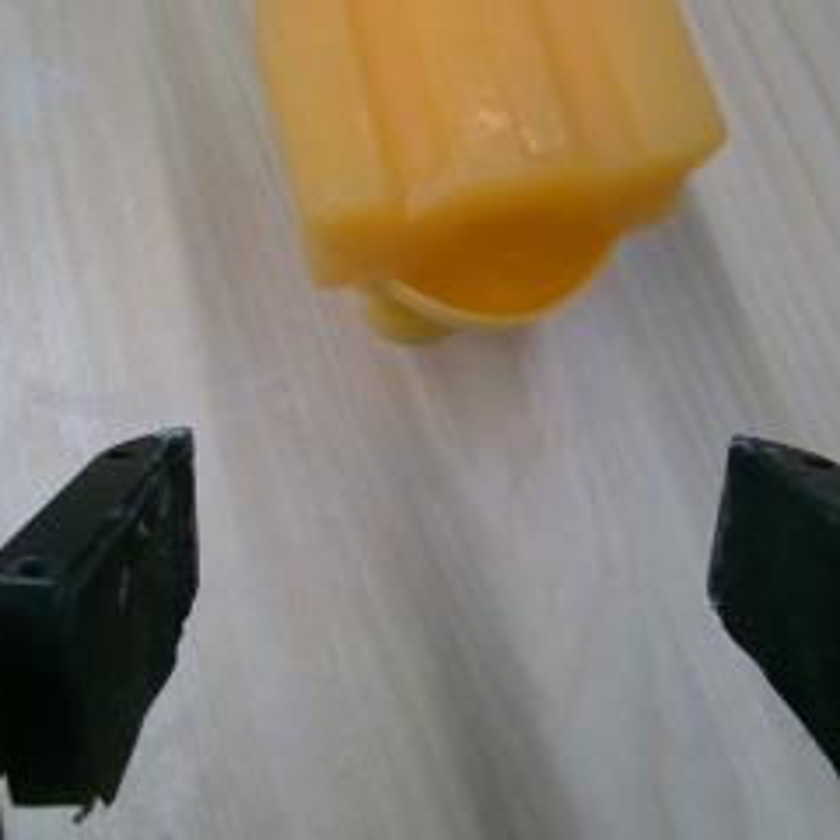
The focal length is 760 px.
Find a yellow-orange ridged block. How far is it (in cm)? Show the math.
Location: (502, 127)
Edge pixels: (292, 171), (691, 171)
Apparent size = 691 - 292 = 399 px
Actual size ≈ 6.7 cm
Distance = focal length × actual size / apparent size = 760 × 6.7 / 399 = 12.8 cm
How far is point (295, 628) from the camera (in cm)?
18.5
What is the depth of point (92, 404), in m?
0.200
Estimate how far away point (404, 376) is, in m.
0.202
